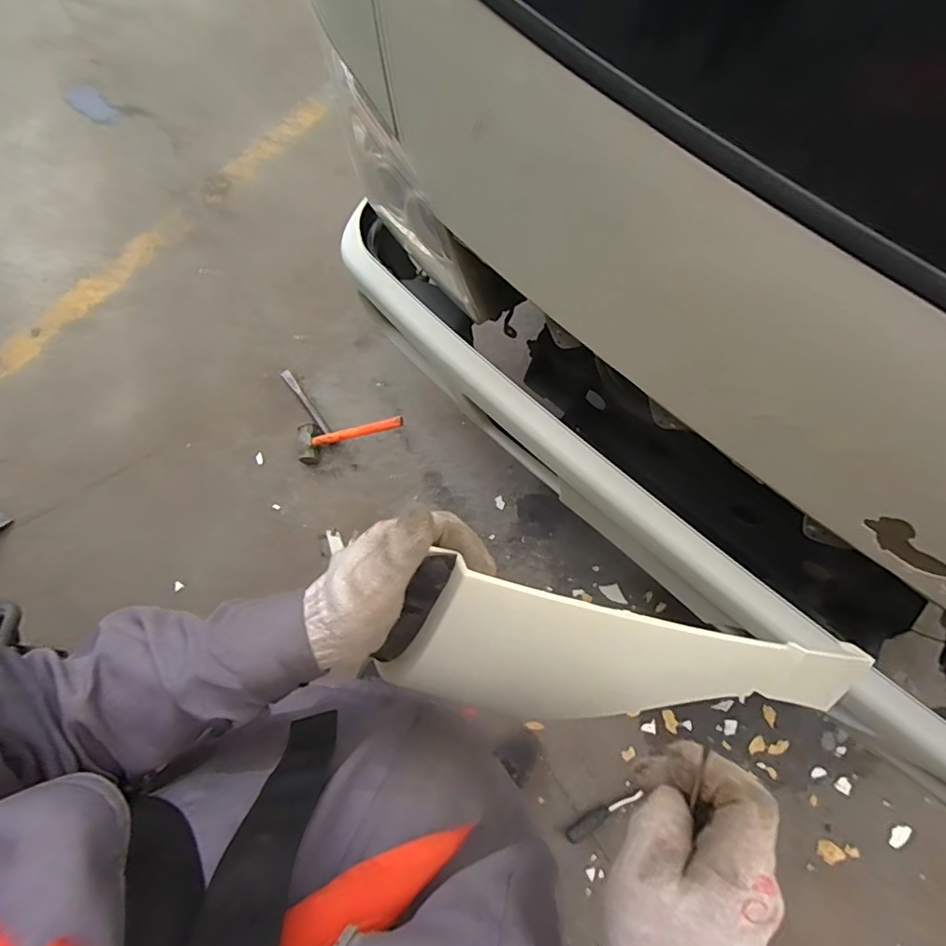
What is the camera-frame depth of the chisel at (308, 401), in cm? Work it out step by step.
Edge pixels: (283, 370), (326, 432)
Actual span across the line of sight ≈ 22.1 cm
Span in the image = √((326 - 283)² + (432 - 370)²) = 75 px
Focal length ≈ 540 px
Distance from the camera = focal length × actual span / span in the image = 540 × 22.1 / 75 = 159.1 cm
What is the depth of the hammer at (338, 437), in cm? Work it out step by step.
Edge pixels: (298, 437), (402, 426)
Actual span across the line of sight ≈ 29.6 cm
Span in the image = √((402 - 298)² + (437 - 426)²) = 105 px
Distance from the camera = focal length × actual span / span in the image = 540 × 29.6 / 105 = 152.2 cm
